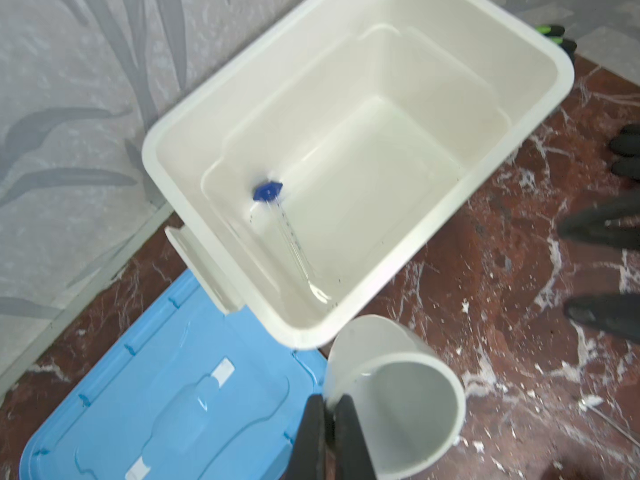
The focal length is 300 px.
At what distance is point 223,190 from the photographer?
14.46 inches

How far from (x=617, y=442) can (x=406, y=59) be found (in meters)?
0.47

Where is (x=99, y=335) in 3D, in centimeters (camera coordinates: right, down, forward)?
(-29.6, 12.1, 41.7)

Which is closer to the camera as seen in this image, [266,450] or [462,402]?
[462,402]

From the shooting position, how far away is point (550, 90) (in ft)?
0.78

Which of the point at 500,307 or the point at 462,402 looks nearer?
the point at 462,402

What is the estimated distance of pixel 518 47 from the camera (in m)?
0.26

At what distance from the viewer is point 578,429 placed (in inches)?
12.38

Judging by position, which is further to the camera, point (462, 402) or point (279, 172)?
point (279, 172)

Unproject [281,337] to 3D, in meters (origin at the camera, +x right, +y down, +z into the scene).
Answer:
(-0.027, 0.065, 0.214)

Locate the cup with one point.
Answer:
[398, 406]

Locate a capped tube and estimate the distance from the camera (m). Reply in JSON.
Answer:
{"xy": [292, 240], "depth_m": 0.409}

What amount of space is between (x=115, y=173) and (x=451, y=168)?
1.461 ft

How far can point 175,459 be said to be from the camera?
35.8 centimetres

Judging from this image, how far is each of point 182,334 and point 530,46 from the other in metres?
0.47

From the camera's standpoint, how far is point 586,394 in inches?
12.70

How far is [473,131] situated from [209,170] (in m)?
0.31

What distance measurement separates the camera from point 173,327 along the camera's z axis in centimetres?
40.1

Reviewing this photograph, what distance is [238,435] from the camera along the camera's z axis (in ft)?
1.17
